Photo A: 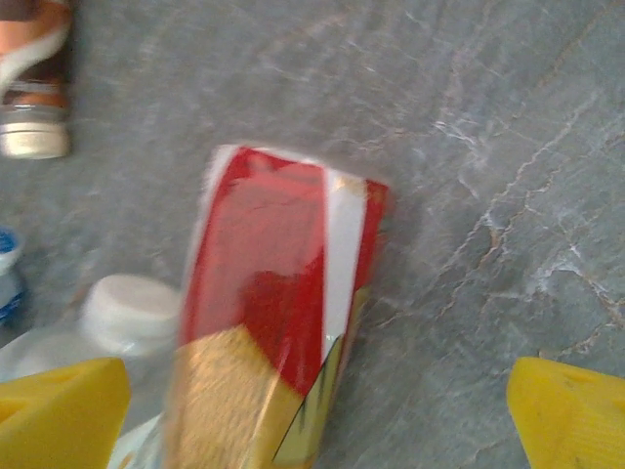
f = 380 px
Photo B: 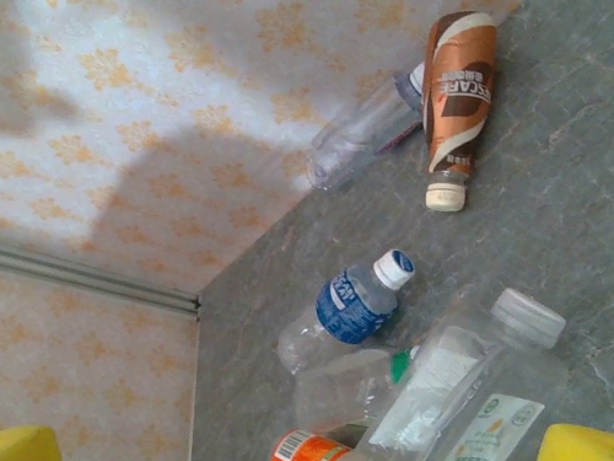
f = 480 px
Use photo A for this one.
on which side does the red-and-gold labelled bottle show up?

Left.

